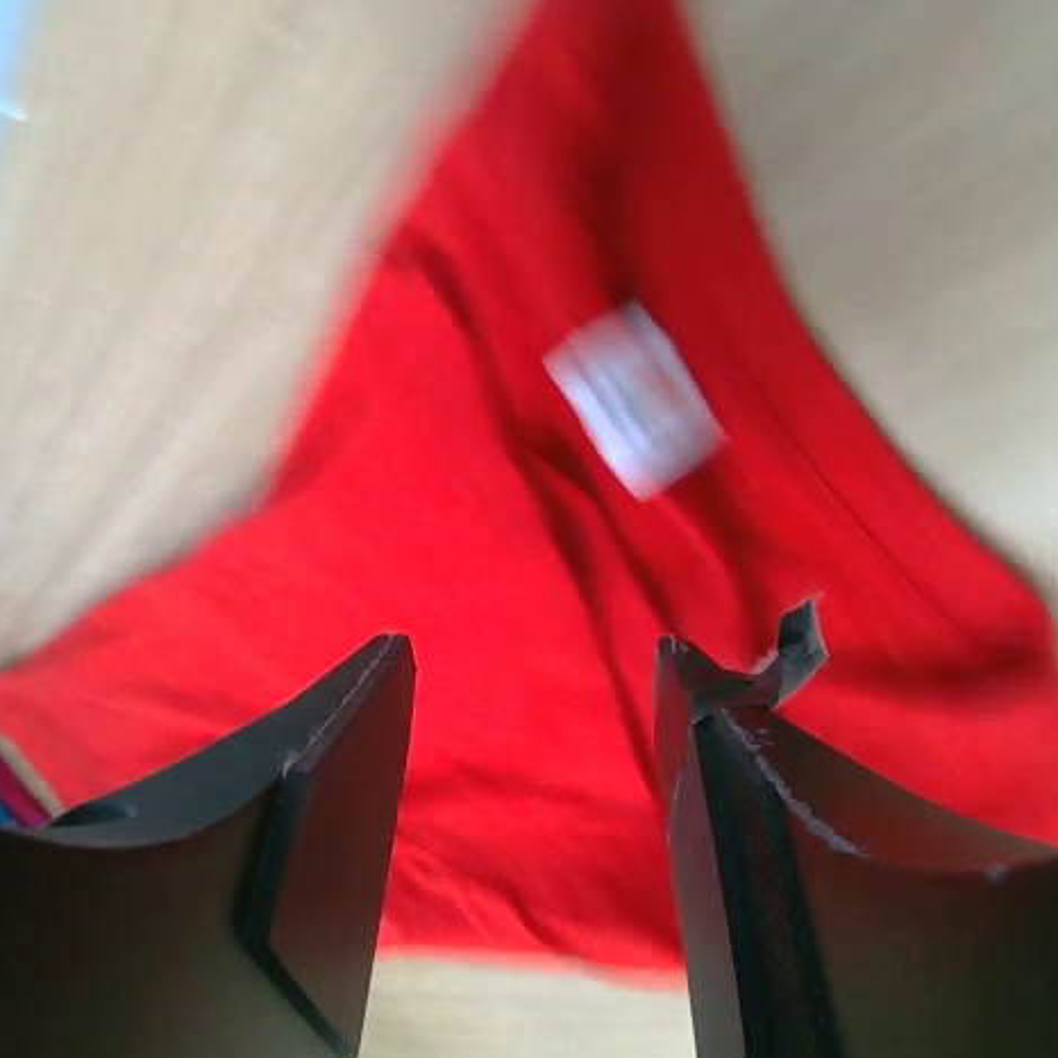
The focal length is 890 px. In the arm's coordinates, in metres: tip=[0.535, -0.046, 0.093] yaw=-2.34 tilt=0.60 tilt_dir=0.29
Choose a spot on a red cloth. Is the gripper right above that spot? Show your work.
Red cloth: at (443, 509)
Where the gripper would land: (680, 491)
Error right in the image ≈ -0.067 m
Error up in the image ≈ -0.027 m
Image right, in the arm's axes = (cos(yaw), sin(yaw)) = (cos(-2.34), sin(-2.34)) = (-0.696, -0.718)
Image up, in the arm's axes = (-sin(yaw), cos(yaw)) = (0.718, -0.696)
Move = error right × image right + error up × image up = -0.067 × (-0.696, -0.718) + (-0.027) × (0.718, -0.696) = (0.027, 0.067) m
New position = tip + move = (0.535, -0.046) + (0.027, 0.067) = (0.562, 0.021) m
Distance to move = √(0.027² + 0.067²) = 0.072 m
Lined up (within 0.02 m)? 0.072 ≥ 0.02, so no
